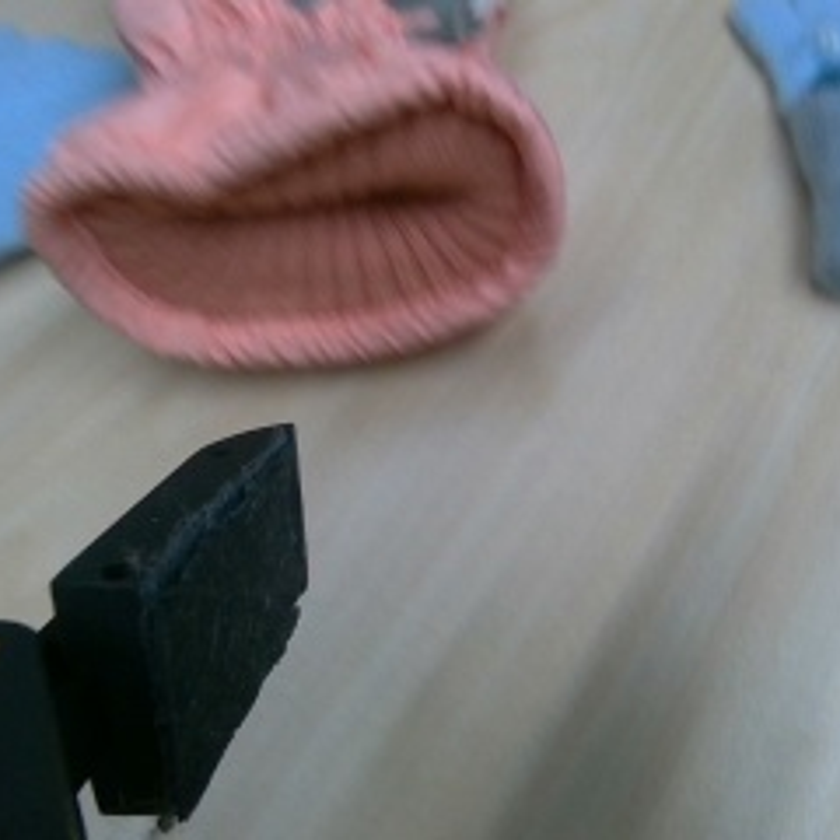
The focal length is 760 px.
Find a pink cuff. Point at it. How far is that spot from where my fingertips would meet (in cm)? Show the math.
Where the fingertips would meet: at (597, 470), depth: about 11.4 cm
Pink cuff: at (299, 215), depth: about 14.4 cm
Ahead = object depth - fingertip depth = 14.4 - 11.4 = 3.0 cm
Right of the fingertips: about -5.4 cm
Down from the fingertips: about -4.6 cm
Total distance = sqrt(ahead^2 + right^2 + down^2) = sqrt(3.0^2 + (-5.4)^2 + (-4.6)^2) = 7.7 cm
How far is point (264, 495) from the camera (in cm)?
7.9
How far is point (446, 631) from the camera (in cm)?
14.0
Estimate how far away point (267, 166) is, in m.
0.129
